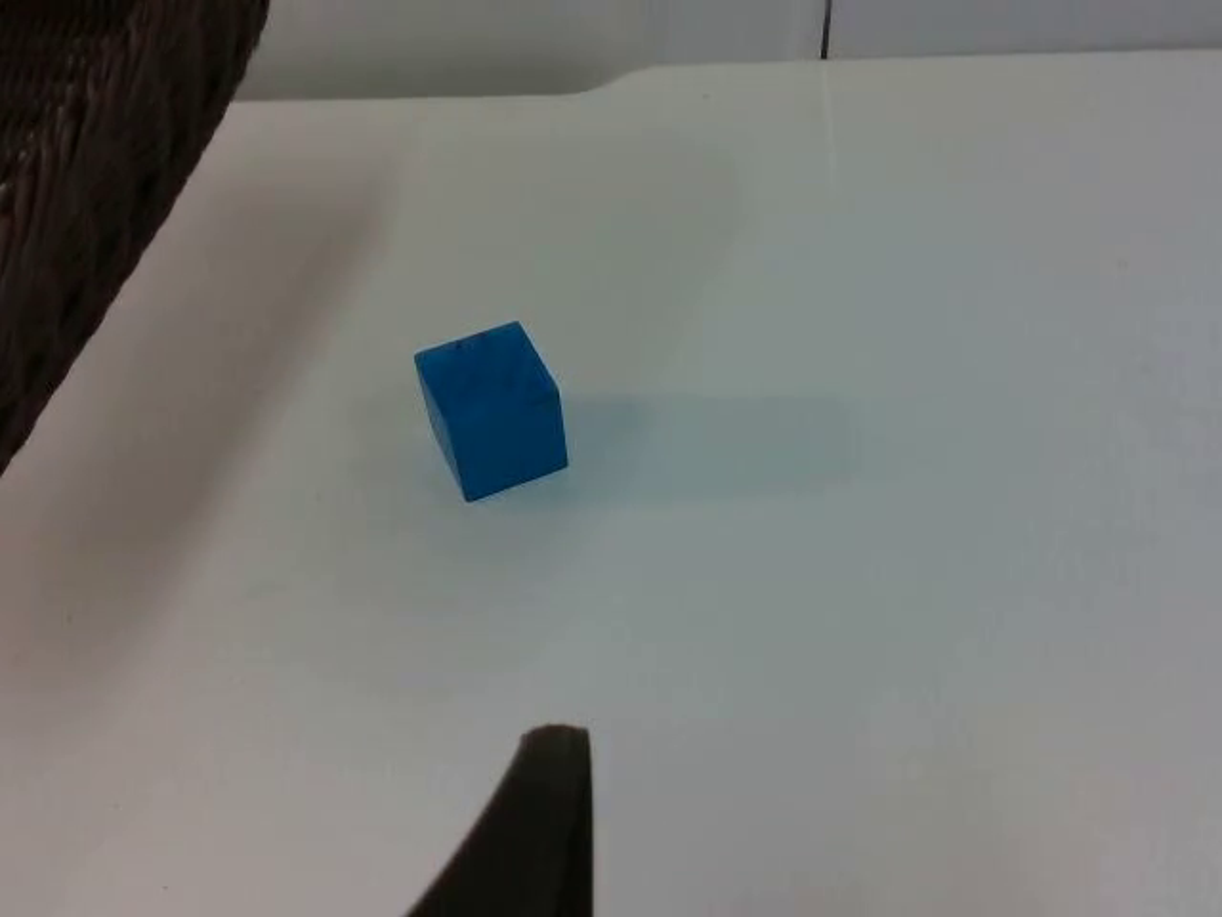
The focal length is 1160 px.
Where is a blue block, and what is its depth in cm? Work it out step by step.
Pixel: (489, 390)
Edges: (471, 336), (519, 481)
Size in the image = √((519 − 471)² + (481 − 336)²) = 153 px
Actual size ≈ 6.6 cm
Depth = focal length × actual size / size in the image = 1160 × 6.6 / 153 = 50.0 cm
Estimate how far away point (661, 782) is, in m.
0.417
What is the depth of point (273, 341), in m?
0.586
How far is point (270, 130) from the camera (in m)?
0.710
